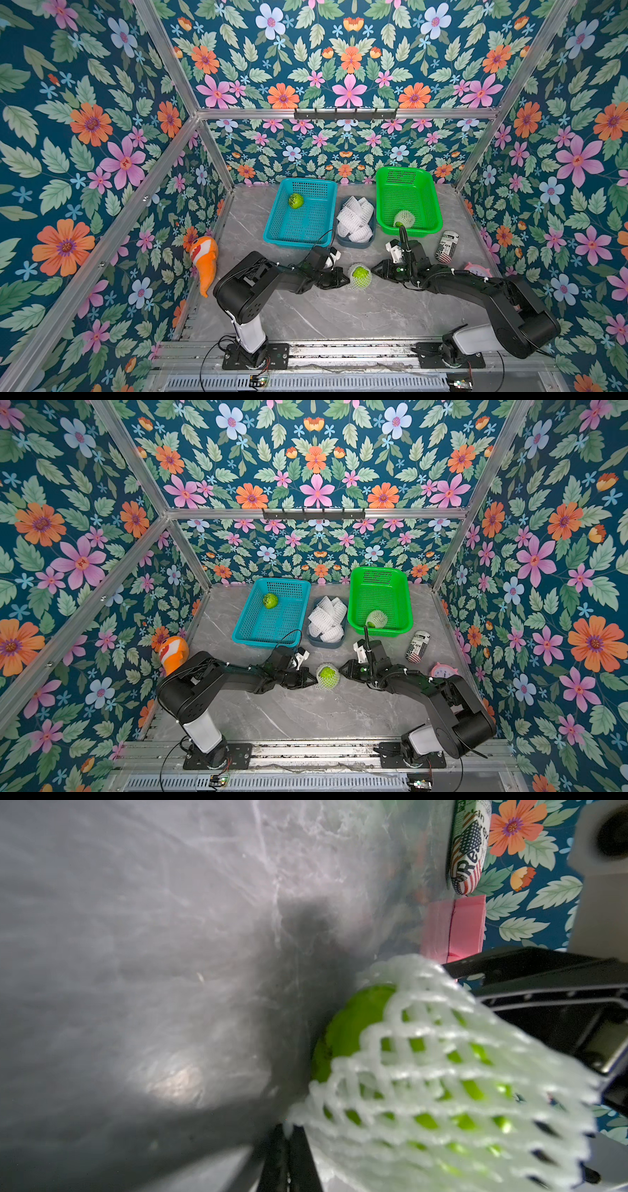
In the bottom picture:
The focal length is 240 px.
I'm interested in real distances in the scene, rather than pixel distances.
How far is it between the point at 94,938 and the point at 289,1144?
80 millimetres

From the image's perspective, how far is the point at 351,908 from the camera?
13.2 centimetres

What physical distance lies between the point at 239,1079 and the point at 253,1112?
15 mm

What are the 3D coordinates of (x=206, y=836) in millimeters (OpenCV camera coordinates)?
(-29, -40, 62)

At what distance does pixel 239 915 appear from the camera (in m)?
0.07

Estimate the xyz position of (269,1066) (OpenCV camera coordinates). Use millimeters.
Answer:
(-18, 25, 89)

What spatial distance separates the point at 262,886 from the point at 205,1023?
1.82 inches

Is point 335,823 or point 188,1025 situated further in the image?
point 335,823

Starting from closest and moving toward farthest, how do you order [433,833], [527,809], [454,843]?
[433,833] < [454,843] < [527,809]

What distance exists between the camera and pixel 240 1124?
79mm

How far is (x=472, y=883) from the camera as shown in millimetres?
345

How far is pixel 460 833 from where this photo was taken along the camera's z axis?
0.34 metres

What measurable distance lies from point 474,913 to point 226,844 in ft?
1.50

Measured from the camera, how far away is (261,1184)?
0.06m

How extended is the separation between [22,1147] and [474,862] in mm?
439

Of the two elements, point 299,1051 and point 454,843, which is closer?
point 299,1051

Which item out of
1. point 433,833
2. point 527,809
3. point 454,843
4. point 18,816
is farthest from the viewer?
point 527,809

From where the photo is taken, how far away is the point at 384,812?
6.26 inches

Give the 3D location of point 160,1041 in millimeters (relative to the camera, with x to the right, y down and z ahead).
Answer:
(-39, 11, 56)

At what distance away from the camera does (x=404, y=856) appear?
0.654 ft

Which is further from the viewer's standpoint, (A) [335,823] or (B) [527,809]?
(B) [527,809]

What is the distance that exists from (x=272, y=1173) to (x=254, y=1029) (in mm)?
41

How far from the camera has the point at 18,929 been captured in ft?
0.12
